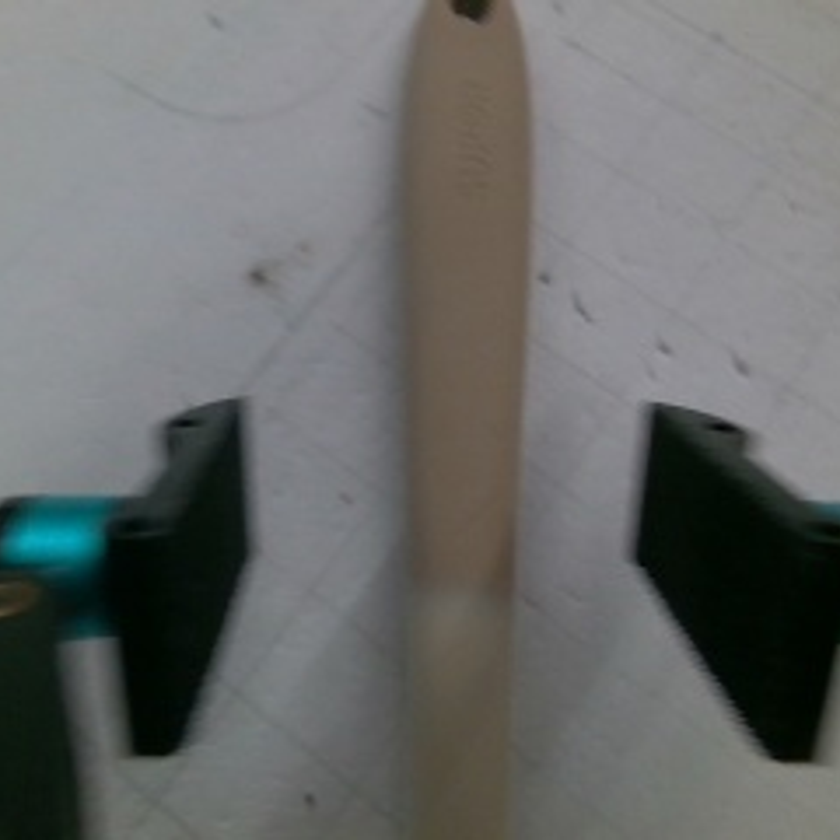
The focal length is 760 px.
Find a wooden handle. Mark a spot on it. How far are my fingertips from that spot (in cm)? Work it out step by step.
Where the fingertips would meet: at (440, 463), depth ≈ 11.2 cm
Wooden handle: at (467, 92), depth ≈ 13.7 cm
Ahead = object depth - fingertip depth = 13.7 - 11.2 = 2.5 cm
Right of the fingertips ≈ 0.7 cm
Down from the fingertips ≈ -6.6 cm
Total distance = sqrt(ahead^2 + right^2 + down^2) = sqrt(2.5^2 + 0.7^2 + (-6.6)^2) = 7.1 cm
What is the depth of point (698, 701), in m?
0.118
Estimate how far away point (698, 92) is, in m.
0.152
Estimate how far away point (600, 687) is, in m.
0.119
